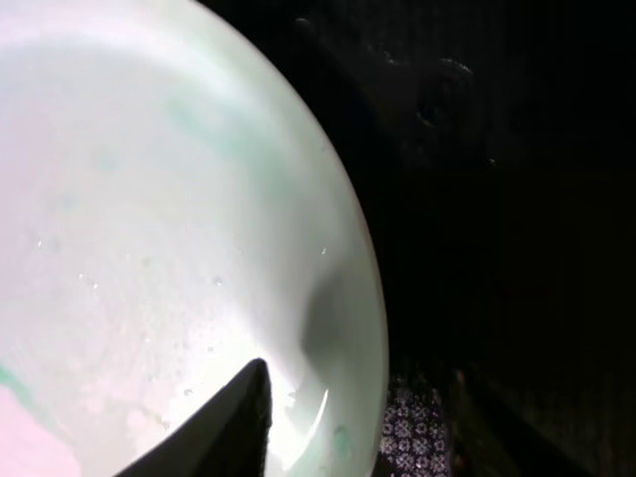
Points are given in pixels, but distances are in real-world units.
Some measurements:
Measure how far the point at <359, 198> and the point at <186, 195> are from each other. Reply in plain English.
I get 4.2 cm.

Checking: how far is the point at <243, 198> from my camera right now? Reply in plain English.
Estimated at 10.4 cm.

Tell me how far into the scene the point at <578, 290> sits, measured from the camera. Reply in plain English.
Looks like 9.8 cm.

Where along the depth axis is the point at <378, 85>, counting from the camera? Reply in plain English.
10.3 cm.

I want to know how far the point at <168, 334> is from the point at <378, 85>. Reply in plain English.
Estimated: 8.1 cm.

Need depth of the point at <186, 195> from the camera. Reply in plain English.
The point at <186, 195> sits about 10.7 cm away.

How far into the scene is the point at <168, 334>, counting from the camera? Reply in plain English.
Roughly 11.1 cm from the viewpoint.

